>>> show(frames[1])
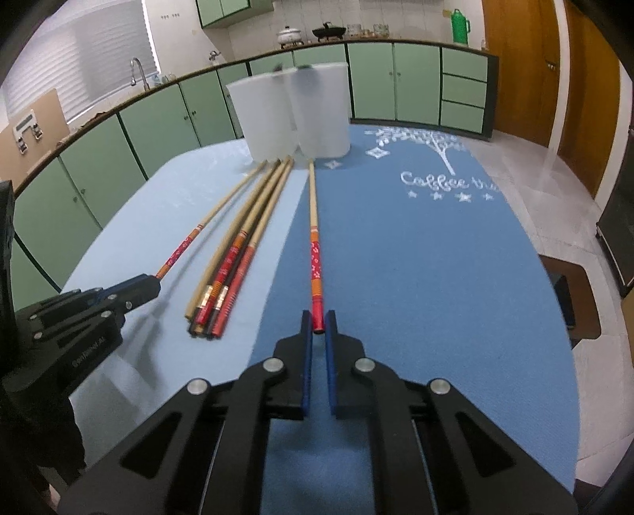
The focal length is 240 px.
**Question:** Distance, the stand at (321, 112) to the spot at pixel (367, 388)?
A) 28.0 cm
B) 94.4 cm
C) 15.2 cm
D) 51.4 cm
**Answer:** A) 28.0 cm

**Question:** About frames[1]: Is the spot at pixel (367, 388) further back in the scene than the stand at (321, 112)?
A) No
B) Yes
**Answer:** A) No

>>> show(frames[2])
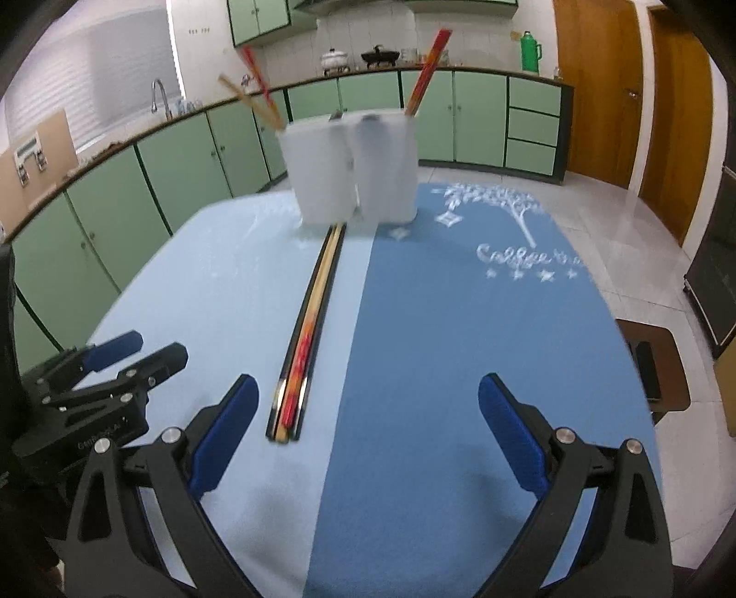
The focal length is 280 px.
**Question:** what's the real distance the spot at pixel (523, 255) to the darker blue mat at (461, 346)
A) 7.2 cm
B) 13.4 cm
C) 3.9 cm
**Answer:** B) 13.4 cm

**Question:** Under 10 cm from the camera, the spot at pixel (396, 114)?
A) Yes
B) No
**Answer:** B) No

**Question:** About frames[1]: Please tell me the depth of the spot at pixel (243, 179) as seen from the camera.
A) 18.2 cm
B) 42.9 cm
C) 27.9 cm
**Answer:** C) 27.9 cm

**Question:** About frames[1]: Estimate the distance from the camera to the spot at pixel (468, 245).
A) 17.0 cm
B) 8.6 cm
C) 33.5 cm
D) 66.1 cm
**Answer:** A) 17.0 cm

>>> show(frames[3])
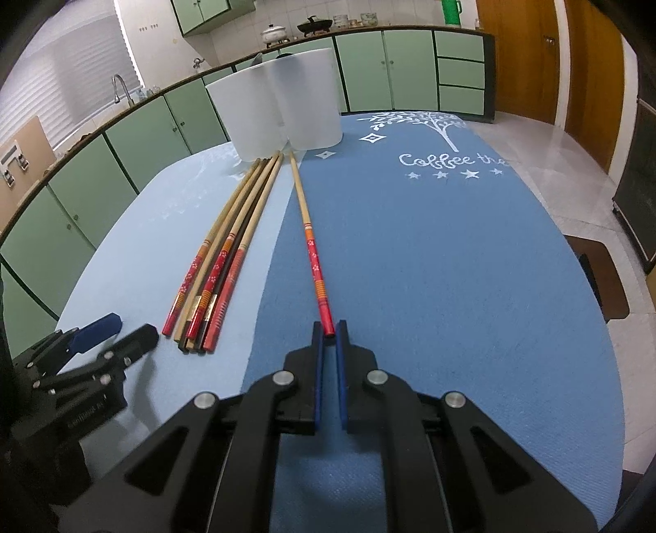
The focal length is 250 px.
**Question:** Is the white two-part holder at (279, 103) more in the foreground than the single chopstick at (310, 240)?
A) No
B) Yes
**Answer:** A) No

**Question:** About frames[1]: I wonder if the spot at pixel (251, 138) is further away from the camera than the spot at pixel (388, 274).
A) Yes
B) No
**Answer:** A) Yes

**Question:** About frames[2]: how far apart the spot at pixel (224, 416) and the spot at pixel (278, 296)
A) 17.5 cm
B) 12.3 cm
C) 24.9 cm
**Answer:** A) 17.5 cm

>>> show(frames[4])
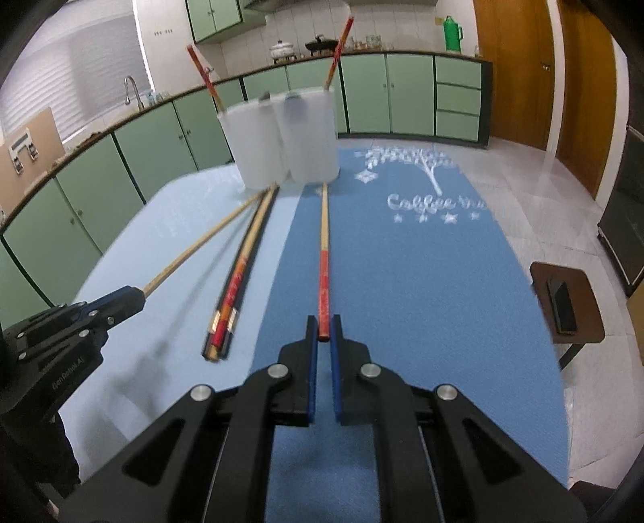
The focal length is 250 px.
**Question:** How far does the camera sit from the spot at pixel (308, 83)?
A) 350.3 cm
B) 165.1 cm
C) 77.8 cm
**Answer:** B) 165.1 cm

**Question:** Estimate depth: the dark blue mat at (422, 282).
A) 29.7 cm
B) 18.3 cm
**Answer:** B) 18.3 cm

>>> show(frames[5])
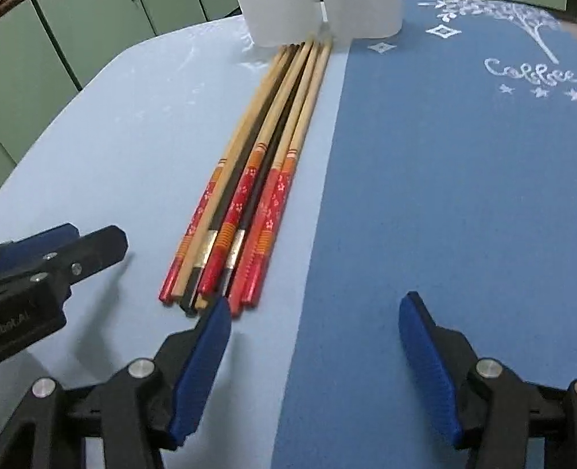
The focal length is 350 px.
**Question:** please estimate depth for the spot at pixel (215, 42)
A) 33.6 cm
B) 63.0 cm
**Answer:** A) 33.6 cm

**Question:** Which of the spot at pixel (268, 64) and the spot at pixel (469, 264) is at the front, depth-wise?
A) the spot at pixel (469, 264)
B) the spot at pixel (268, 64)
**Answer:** A) the spot at pixel (469, 264)

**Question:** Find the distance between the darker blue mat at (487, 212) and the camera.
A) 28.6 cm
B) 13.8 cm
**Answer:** B) 13.8 cm

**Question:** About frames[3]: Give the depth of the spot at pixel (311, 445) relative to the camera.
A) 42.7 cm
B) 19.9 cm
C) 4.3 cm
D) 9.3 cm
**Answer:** D) 9.3 cm

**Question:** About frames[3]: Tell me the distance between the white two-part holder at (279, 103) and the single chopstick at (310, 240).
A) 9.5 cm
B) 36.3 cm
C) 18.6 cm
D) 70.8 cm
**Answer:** C) 18.6 cm

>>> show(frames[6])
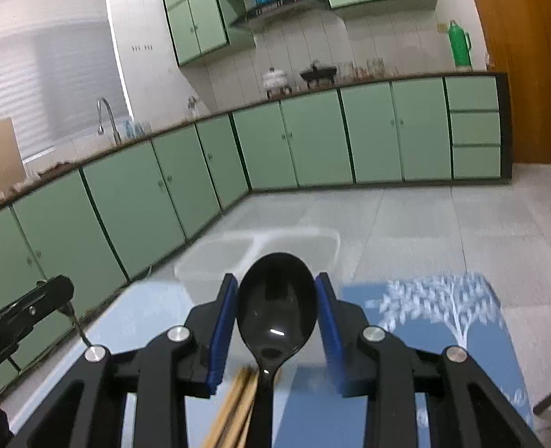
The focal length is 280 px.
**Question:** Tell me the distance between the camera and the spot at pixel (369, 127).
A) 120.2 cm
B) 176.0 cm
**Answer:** B) 176.0 cm

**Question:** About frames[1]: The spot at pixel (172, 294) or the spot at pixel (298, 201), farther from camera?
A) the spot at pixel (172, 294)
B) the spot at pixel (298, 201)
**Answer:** B) the spot at pixel (298, 201)

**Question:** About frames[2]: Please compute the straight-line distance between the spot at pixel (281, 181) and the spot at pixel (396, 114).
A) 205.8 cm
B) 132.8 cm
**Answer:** A) 205.8 cm

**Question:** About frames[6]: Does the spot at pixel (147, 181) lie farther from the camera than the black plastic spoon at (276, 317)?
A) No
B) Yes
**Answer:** B) Yes

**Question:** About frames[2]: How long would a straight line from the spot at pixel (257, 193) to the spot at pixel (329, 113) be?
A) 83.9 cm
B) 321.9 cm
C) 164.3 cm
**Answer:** A) 83.9 cm

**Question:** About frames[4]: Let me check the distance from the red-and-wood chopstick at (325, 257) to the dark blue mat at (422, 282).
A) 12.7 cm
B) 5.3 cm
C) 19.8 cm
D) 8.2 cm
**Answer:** D) 8.2 cm

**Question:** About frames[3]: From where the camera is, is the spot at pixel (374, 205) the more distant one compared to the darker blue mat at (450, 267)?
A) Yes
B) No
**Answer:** A) Yes

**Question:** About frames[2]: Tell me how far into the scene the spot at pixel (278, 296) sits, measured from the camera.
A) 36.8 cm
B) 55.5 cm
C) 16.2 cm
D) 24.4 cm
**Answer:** D) 24.4 cm

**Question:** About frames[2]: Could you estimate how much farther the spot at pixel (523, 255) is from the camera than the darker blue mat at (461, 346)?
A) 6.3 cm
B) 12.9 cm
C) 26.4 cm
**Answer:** A) 6.3 cm

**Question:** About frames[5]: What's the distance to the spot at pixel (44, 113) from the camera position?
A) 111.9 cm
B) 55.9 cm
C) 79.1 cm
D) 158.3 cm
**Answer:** A) 111.9 cm

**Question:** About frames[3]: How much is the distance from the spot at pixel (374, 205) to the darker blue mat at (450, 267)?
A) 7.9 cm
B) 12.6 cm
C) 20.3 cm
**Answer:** A) 7.9 cm

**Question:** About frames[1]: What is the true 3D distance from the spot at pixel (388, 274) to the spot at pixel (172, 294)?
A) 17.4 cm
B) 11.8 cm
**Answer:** A) 17.4 cm

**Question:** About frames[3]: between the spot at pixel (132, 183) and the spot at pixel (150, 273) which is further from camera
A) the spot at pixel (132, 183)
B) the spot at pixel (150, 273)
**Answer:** A) the spot at pixel (132, 183)

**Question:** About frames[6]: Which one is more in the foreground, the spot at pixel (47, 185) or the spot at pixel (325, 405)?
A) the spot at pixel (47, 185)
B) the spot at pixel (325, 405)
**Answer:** B) the spot at pixel (325, 405)

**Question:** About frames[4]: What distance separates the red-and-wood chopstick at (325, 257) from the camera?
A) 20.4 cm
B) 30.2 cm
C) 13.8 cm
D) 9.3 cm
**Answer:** A) 20.4 cm

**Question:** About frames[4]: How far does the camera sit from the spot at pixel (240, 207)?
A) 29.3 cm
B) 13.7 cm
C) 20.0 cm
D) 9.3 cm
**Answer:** A) 29.3 cm

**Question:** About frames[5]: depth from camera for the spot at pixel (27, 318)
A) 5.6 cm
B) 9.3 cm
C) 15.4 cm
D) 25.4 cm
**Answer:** B) 9.3 cm

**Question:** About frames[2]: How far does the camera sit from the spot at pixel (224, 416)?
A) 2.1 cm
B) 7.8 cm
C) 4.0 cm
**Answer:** B) 7.8 cm

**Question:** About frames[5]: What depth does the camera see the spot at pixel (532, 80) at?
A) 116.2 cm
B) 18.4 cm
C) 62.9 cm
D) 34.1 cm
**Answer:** B) 18.4 cm

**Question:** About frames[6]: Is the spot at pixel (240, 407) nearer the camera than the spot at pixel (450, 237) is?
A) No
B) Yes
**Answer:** B) Yes

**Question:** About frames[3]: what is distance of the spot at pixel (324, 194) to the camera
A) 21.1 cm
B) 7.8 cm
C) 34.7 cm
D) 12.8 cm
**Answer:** A) 21.1 cm

